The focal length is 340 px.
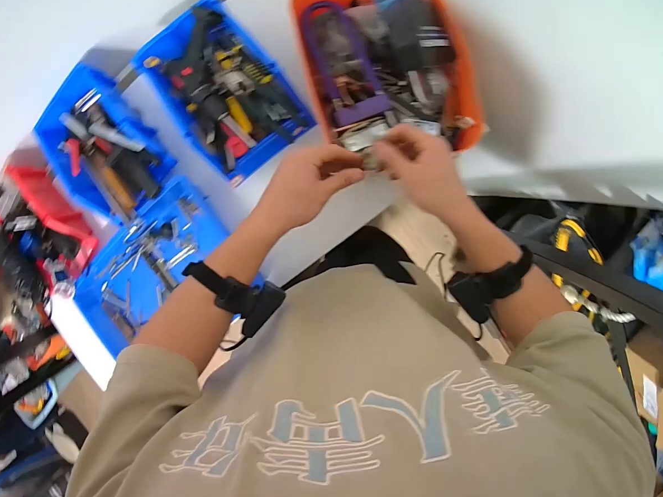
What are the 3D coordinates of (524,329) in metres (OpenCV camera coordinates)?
(0.235, 0.096, 0.362)

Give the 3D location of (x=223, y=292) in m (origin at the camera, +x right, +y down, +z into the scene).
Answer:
(-0.116, 0.047, 0.355)

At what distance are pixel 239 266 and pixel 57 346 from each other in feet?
3.39

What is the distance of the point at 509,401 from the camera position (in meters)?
0.21

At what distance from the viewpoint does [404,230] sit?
146.9 centimetres

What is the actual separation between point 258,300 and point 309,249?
0.31m

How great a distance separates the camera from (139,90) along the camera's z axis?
1.988 feet

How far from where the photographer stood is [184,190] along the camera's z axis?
2.150 ft

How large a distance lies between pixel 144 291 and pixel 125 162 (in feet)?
0.97

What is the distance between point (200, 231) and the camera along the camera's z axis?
26.90 inches

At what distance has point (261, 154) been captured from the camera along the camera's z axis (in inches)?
23.69

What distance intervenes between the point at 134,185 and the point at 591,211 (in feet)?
3.48

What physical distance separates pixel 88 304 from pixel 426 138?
79.4cm

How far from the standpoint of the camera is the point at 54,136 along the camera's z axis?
0.55 meters

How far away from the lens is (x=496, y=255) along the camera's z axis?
0.37 m

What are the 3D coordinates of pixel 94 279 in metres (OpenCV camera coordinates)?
(-0.566, 0.071, 0.678)

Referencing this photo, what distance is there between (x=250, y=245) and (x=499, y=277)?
28.8cm

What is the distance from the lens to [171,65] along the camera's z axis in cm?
52.0
